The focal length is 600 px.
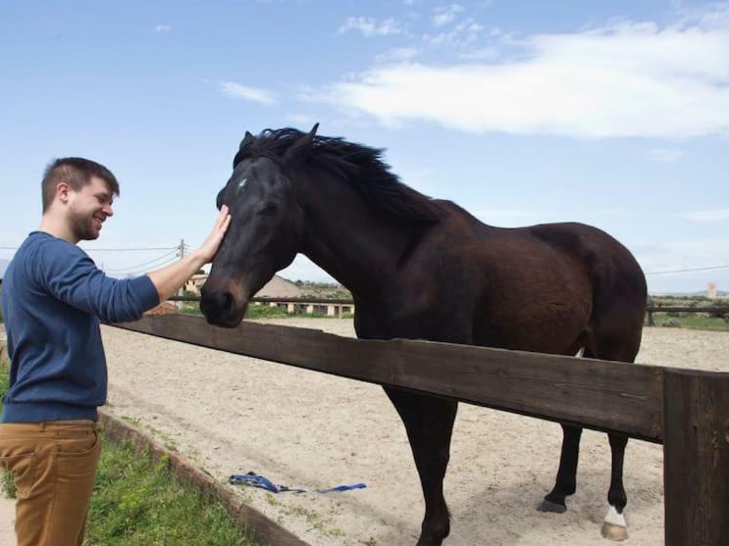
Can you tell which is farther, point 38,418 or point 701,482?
point 38,418

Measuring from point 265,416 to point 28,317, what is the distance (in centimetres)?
507

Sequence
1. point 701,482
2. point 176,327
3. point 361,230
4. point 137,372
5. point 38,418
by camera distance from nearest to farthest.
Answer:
1. point 701,482
2. point 38,418
3. point 361,230
4. point 176,327
5. point 137,372

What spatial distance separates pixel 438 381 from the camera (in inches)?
96.6

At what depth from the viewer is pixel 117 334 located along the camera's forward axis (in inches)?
607

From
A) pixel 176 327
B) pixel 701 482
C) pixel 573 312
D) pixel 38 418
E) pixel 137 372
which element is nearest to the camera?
pixel 701 482

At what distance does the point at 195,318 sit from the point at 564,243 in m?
2.71

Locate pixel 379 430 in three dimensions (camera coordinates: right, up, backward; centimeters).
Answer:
(14, -162, -615)

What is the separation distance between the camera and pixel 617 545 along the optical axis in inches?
149

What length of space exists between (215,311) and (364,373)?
84cm

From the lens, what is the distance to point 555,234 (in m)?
4.24

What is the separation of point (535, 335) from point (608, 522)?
4.71 feet

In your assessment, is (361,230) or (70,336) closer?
(70,336)

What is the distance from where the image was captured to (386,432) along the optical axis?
19.9 feet

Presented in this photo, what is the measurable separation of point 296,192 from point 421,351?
3.13 feet

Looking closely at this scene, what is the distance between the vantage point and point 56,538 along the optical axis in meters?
1.88

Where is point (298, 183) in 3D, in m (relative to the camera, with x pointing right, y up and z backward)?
(-0.32, 0.43, -2.88)

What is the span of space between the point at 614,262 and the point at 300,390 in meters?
5.17

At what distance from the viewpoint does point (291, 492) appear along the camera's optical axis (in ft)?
13.6

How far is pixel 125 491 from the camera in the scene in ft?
12.9

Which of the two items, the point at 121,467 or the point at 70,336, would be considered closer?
the point at 70,336

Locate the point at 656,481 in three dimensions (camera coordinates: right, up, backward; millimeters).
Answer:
(2300, -1657, -4925)

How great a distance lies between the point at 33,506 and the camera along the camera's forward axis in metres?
1.87
